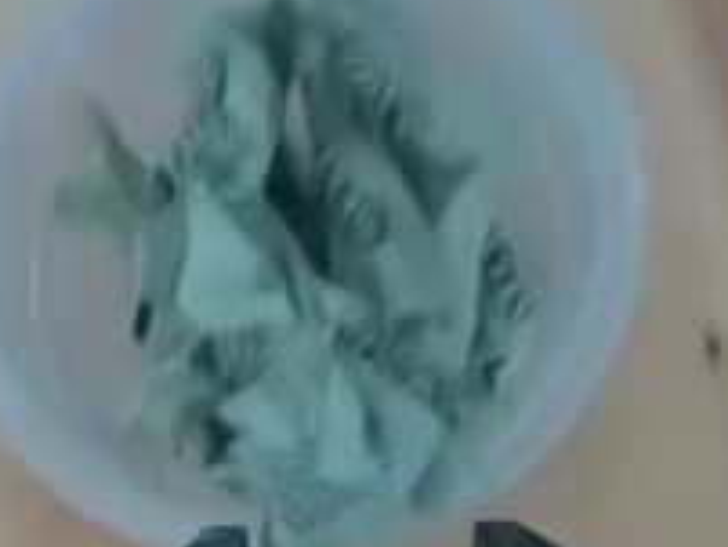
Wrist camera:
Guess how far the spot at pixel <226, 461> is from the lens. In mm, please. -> 189 millimetres
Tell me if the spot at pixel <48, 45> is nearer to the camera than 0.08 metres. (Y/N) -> N
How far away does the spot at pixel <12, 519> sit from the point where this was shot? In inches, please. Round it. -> 10 inches
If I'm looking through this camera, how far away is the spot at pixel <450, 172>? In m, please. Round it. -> 0.19 metres
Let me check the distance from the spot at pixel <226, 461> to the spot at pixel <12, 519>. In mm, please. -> 85 millimetres
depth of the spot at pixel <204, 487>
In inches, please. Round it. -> 7 inches
